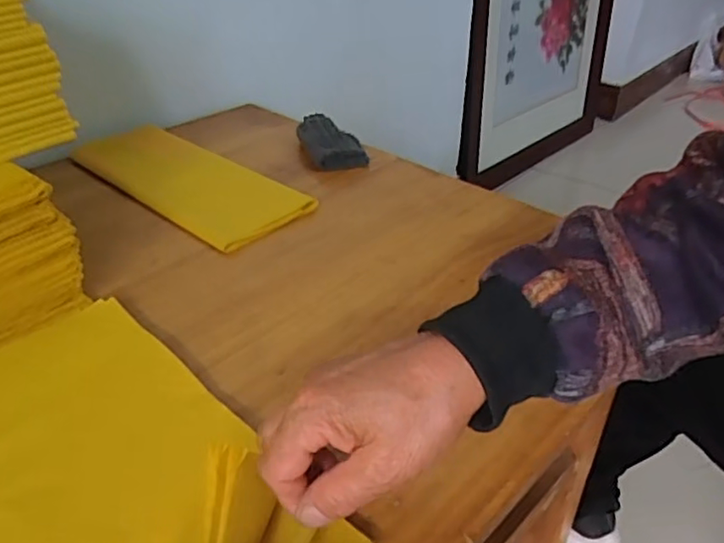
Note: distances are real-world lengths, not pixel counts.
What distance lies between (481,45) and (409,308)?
1.132m

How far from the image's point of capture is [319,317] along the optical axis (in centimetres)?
47.3

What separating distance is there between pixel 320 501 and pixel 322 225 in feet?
1.152

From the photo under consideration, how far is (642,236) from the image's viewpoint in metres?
0.297

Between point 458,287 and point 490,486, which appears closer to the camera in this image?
point 490,486

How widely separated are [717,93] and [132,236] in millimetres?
2345

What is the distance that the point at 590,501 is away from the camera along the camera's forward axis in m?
0.751

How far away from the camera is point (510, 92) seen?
1572 mm

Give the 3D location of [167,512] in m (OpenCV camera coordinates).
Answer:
(-0.105, 0.131, 0.320)

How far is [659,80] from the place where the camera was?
2.235 meters

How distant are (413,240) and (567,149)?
4.618 ft

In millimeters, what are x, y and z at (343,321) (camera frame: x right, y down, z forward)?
(-14, 40, 467)

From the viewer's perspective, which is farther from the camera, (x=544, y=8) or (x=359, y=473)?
(x=544, y=8)

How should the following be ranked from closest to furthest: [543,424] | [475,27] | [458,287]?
[543,424] → [458,287] → [475,27]

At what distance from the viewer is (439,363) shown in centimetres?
27.3

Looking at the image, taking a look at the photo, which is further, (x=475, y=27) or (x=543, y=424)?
(x=475, y=27)

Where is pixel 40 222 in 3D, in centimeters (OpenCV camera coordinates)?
(-23.6, -3.6, 43.0)

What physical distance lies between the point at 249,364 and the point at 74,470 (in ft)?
0.435

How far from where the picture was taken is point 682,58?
91.89 inches

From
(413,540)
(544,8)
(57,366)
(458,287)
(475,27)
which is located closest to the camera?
(413,540)

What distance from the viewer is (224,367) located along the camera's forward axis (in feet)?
1.412

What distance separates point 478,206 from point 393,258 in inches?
5.28

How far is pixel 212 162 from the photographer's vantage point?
688mm
